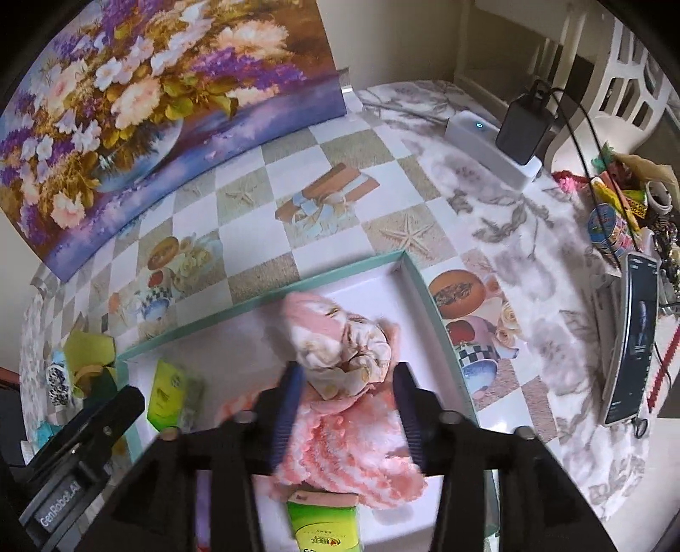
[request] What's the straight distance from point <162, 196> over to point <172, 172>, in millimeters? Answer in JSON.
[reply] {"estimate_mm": 42}
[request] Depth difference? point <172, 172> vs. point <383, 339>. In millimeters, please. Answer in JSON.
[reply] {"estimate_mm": 89}
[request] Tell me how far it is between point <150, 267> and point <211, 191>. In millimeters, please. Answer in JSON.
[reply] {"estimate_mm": 119}
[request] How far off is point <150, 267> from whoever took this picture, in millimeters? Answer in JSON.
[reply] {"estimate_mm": 249}
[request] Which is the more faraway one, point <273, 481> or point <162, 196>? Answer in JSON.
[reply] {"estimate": "point <162, 196>"}
